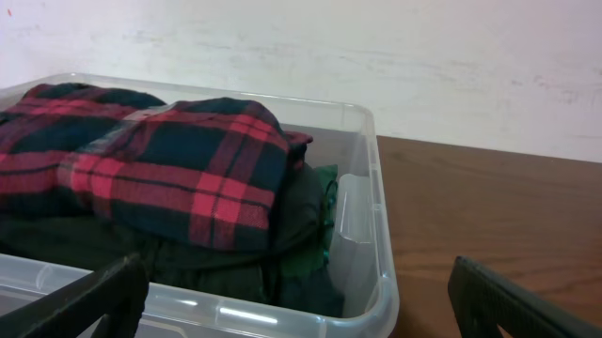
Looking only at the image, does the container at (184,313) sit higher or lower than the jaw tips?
lower
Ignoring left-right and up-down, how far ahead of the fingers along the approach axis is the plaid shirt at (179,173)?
9.3 cm
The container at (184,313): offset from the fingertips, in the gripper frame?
left: 4.5 cm, then down: 3.2 cm, then forward: 1.4 cm
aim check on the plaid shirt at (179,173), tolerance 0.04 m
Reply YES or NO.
NO
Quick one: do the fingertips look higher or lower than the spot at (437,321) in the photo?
higher
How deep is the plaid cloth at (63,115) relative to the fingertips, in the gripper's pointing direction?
14.7 cm
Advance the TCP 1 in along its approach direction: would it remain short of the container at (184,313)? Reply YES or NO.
NO
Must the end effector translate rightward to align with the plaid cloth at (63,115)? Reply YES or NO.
NO
